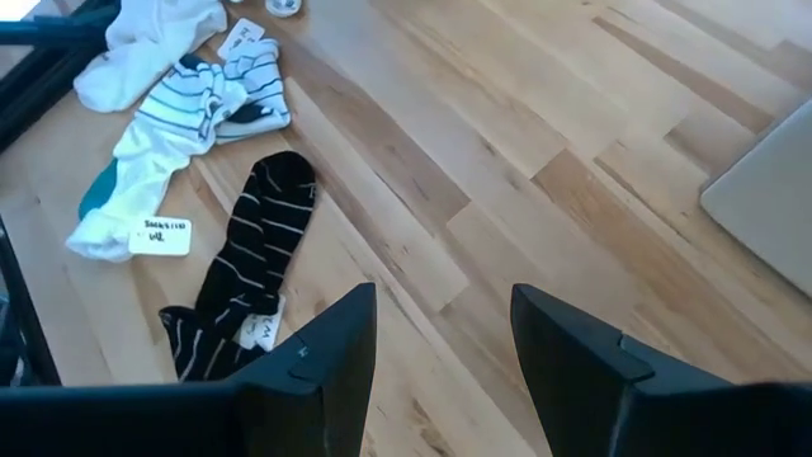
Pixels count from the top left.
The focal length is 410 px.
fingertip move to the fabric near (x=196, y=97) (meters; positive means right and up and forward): [-0.234, 0.036, 0.339]
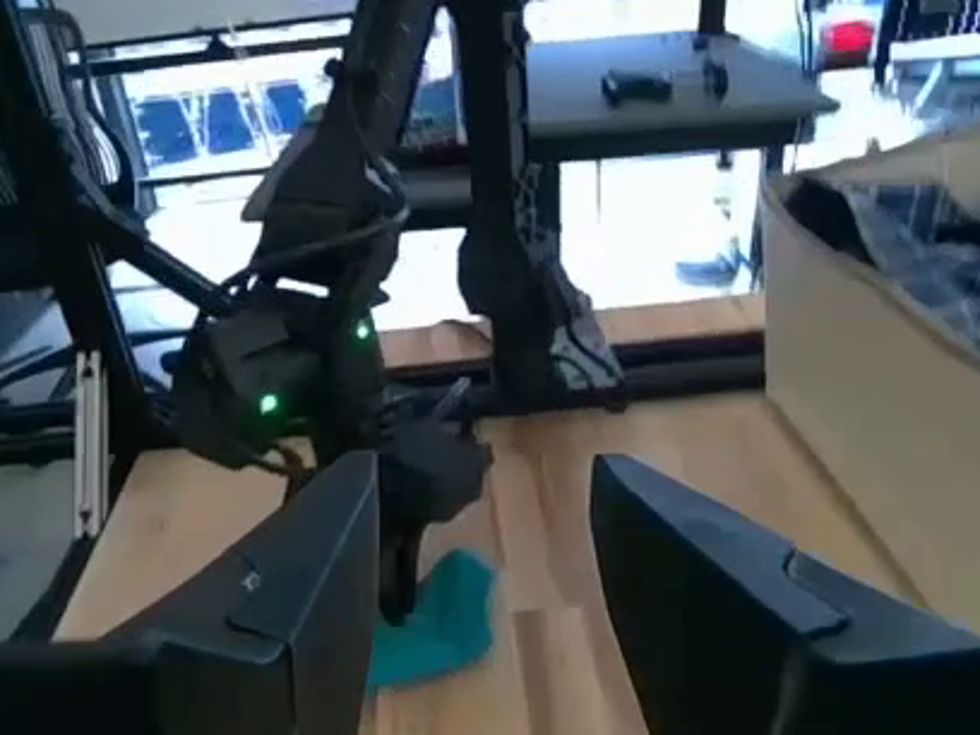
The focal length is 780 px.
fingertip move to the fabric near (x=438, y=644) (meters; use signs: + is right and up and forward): [-0.006, -0.292, 0.300]
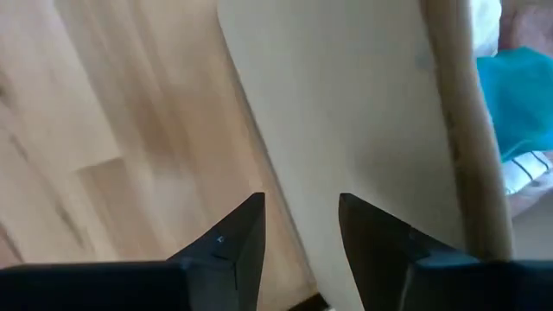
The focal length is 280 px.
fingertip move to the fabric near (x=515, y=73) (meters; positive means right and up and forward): [0.143, 0.042, 0.095]
